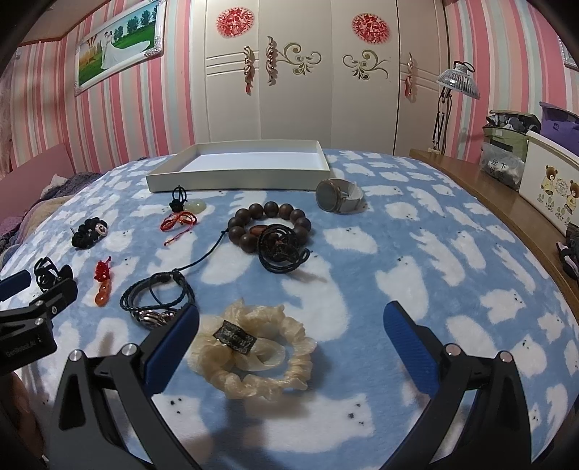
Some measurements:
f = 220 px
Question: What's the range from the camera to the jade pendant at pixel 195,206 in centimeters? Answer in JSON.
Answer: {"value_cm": 29.0}

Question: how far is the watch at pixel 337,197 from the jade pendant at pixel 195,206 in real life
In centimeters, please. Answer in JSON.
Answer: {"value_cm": 19.2}

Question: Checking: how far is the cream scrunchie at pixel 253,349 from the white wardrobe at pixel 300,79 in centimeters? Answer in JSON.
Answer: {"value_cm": 126.4}

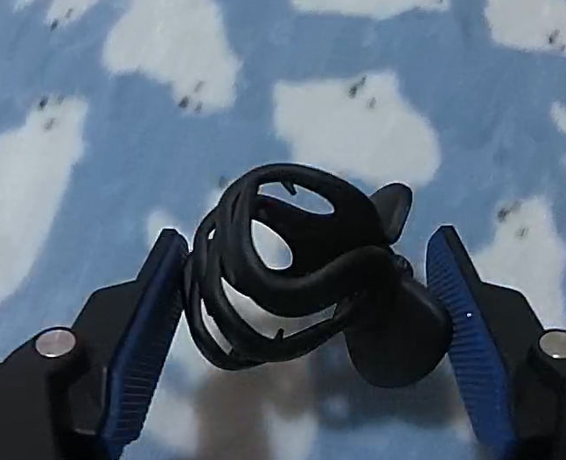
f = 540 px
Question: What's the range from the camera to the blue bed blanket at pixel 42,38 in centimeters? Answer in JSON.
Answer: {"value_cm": 19.1}

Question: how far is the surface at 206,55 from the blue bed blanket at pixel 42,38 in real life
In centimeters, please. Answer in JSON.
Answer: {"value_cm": 6.9}

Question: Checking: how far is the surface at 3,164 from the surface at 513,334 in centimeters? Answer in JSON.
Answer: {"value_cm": 16.0}

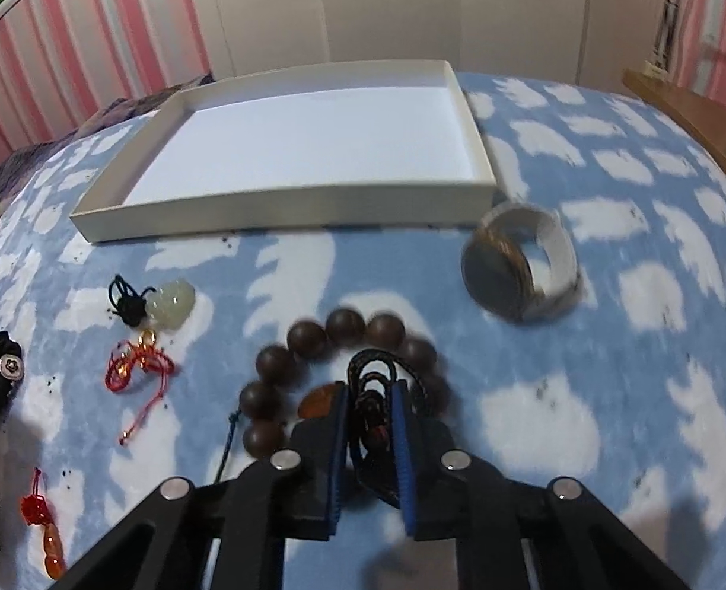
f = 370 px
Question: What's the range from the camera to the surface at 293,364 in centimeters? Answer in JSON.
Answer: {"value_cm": 16.4}

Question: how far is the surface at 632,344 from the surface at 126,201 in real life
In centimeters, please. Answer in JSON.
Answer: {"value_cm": 40.5}

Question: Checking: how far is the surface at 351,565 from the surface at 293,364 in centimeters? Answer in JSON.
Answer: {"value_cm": 9.3}

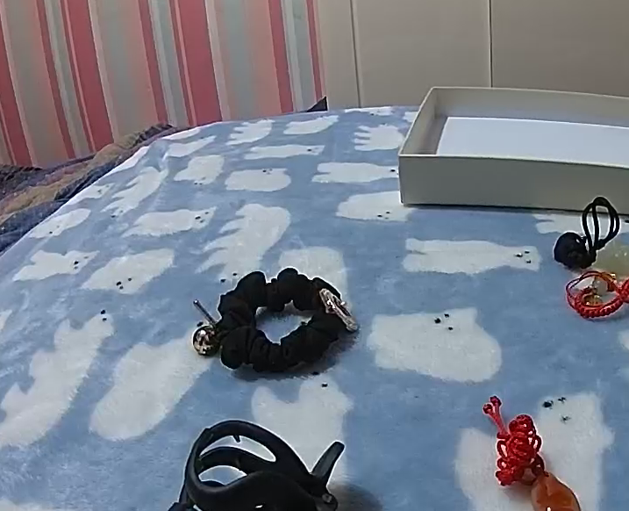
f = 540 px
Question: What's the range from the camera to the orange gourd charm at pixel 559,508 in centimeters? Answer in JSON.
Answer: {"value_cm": 13.6}

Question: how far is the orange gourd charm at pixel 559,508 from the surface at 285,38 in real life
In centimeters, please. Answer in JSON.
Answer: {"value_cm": 191.2}

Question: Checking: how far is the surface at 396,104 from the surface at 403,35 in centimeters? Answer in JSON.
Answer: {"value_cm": 17.1}

